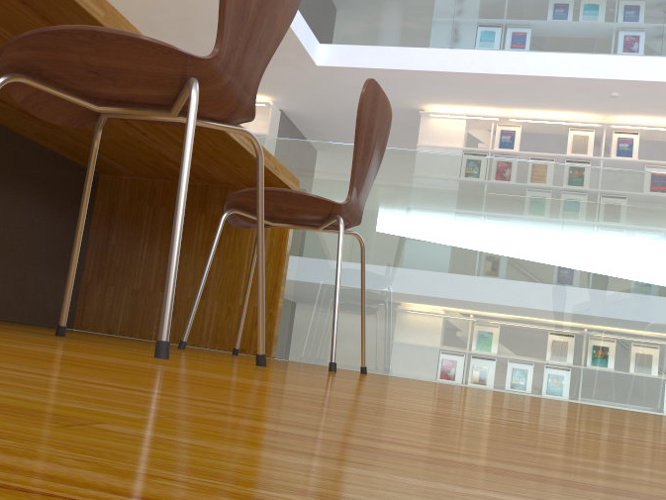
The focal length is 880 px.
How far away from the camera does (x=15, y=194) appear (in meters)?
2.58

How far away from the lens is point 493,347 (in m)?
2.90

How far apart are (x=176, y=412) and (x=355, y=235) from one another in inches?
78.3

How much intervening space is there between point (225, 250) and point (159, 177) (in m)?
0.34

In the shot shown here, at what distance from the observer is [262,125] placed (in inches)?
393

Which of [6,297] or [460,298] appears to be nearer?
[6,297]

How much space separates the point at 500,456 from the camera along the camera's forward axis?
13.1 inches

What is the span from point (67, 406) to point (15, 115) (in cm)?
224

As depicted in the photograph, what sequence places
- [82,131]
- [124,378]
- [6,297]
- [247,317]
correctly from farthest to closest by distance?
1. [247,317]
2. [6,297]
3. [82,131]
4. [124,378]

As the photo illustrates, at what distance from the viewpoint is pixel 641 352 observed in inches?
112

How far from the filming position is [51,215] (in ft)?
9.18

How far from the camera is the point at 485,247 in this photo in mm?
2944

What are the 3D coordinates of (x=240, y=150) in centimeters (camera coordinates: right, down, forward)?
(-26, -27, 242)

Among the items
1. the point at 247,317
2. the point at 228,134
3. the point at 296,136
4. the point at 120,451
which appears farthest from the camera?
the point at 296,136

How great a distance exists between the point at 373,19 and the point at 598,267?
5.99m

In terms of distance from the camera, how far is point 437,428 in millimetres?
452

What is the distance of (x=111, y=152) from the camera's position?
268 cm

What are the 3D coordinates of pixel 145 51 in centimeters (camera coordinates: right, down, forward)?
(-24, -25, 110)

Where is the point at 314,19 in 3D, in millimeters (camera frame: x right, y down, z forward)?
(-185, -2251, 8542)

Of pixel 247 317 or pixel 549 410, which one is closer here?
pixel 549 410

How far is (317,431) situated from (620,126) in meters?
9.03

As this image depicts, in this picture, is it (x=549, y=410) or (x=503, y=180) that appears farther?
(x=503, y=180)

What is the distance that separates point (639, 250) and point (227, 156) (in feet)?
4.47
